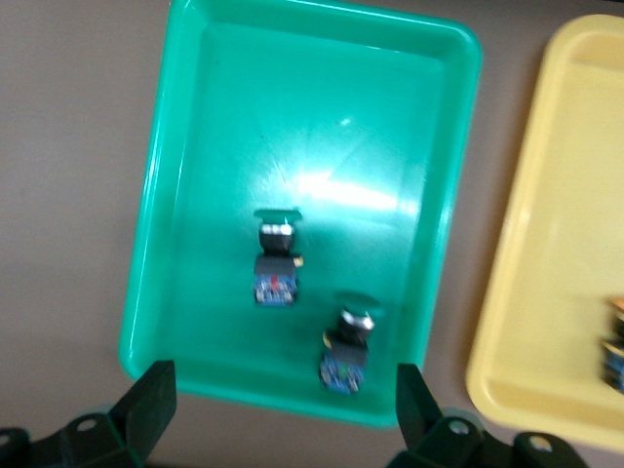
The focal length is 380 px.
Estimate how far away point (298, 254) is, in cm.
31.9
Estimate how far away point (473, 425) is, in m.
0.10
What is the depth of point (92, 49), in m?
0.32
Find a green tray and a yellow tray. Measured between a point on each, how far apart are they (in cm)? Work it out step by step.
Green tray: pixel (324, 109), depth: about 32.4 cm
Yellow tray: pixel (533, 370), depth: about 33.2 cm
Offset in the image plane: about 29.4 cm
Depth offset = 33.2 - 32.4 = 0.8 cm
Straight-line distance = sqrt(offset in the image plane^2 + depth offset^2) = sqrt(29.4^2 + 0.8^2) = 29.4 cm
